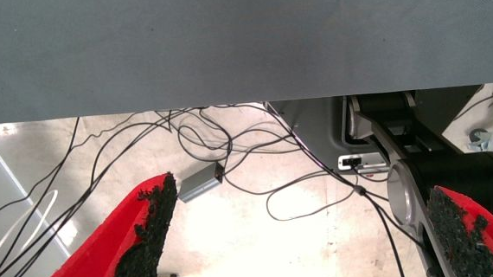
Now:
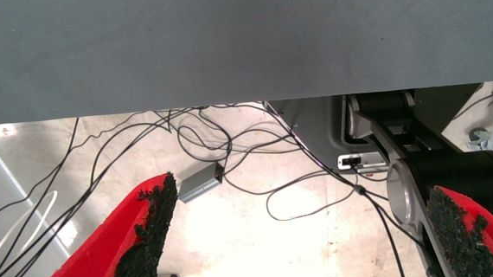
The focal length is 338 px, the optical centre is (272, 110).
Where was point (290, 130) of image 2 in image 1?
[290, 130]
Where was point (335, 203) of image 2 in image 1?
[335, 204]
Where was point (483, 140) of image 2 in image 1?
[484, 141]
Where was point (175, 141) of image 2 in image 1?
[175, 141]
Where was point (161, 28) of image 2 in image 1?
[163, 28]
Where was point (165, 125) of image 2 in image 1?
[166, 125]
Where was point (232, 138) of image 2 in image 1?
[232, 137]
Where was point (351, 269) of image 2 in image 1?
[351, 270]
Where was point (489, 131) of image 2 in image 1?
[490, 132]
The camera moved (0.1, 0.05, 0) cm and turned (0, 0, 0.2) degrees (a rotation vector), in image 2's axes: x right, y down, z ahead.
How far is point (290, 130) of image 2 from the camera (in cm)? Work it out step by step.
Same point in image 1: (290, 130)
Lens distortion: small
Corrected for the turn = (290, 130) rotated by (0, 0, -0.2) degrees = (290, 130)
Shift in x = 290 − 290 = 0 px, too small to triangulate
Estimated depth ≈ 97.5 cm
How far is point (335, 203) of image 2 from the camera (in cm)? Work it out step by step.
Same point in image 1: (335, 204)
Lens distortion: small
Corrected for the turn = (335, 204) rotated by (0, 0, -0.2) degrees = (335, 204)
Shift in y = 204 − 203 = 1 px, too small to triangulate
Estimated depth ≈ 158.1 cm
